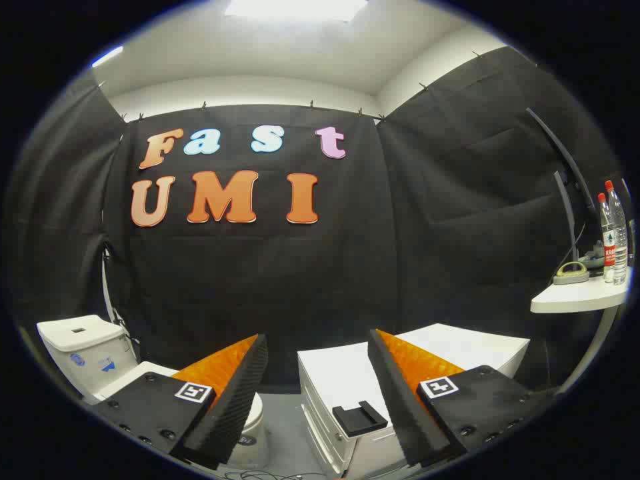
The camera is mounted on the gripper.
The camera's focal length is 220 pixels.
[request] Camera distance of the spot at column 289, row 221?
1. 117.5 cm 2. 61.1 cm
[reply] 1
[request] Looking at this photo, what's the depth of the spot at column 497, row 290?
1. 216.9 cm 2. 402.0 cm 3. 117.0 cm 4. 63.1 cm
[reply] 4
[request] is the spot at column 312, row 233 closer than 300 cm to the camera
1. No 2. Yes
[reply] 2
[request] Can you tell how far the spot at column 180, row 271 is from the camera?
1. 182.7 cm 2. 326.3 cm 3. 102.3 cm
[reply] 3
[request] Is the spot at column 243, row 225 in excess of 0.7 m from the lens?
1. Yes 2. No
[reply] 1
